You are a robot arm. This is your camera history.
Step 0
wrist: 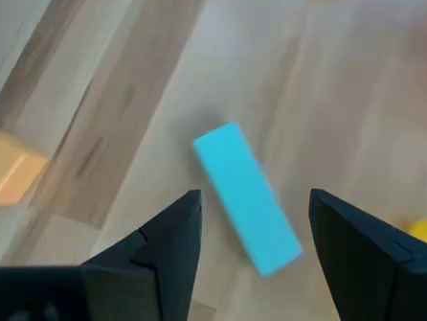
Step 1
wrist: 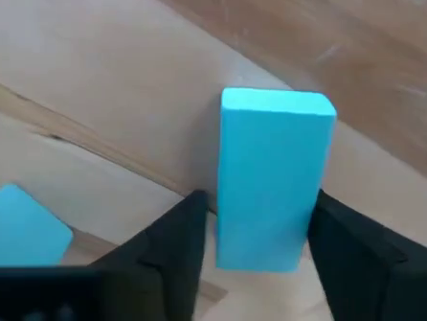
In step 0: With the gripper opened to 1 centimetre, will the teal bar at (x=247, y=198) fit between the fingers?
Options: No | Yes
No
